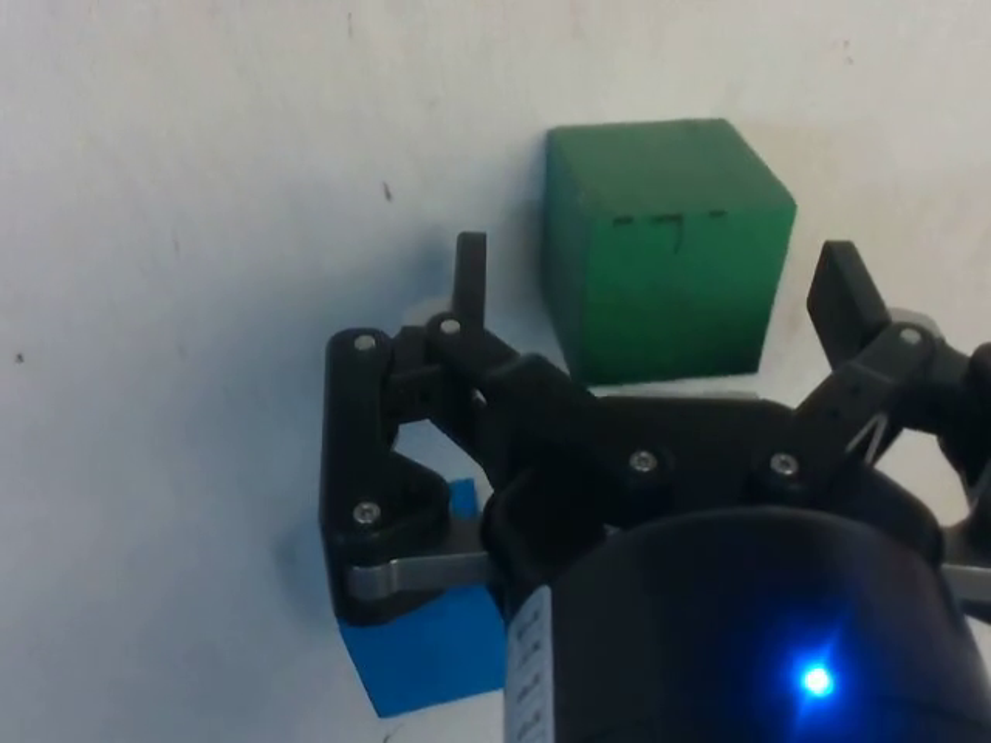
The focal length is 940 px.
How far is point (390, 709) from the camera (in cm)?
29.8
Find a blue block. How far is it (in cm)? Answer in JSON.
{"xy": [438, 653], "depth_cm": 28.5}
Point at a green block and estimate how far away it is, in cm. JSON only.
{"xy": [669, 220], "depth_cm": 20.3}
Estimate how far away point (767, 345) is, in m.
0.301
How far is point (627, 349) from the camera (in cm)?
22.3
